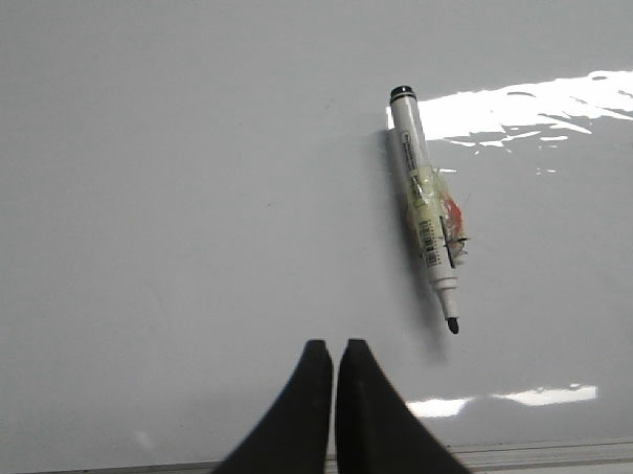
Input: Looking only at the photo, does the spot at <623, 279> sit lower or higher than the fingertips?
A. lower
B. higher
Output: B. higher
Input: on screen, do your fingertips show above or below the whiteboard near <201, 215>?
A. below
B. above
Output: A. below
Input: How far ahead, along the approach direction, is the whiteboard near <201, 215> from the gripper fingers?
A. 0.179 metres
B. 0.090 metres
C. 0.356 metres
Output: A. 0.179 metres
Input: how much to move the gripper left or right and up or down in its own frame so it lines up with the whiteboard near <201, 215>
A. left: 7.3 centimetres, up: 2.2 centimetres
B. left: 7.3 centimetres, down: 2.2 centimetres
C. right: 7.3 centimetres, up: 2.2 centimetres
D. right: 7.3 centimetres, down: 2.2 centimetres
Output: B. left: 7.3 centimetres, down: 2.2 centimetres
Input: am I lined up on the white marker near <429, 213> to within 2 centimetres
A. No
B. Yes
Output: A. No
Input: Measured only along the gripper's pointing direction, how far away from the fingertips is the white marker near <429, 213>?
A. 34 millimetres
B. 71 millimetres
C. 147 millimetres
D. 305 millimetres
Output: C. 147 millimetres
